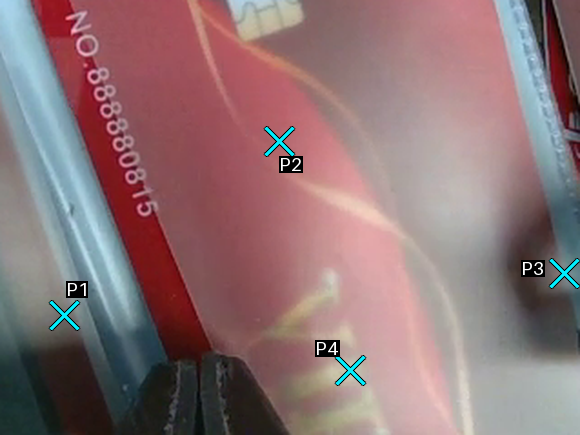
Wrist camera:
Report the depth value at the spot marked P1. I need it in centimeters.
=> Approximately 8.7 centimetres
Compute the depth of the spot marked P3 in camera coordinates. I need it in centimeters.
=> Approximately 10.5 centimetres
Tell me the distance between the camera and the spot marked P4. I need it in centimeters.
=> Approximately 10.1 centimetres
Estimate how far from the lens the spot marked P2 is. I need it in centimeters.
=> Approximately 9.2 centimetres
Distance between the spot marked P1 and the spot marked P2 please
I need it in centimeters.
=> Approximately 3.5 centimetres
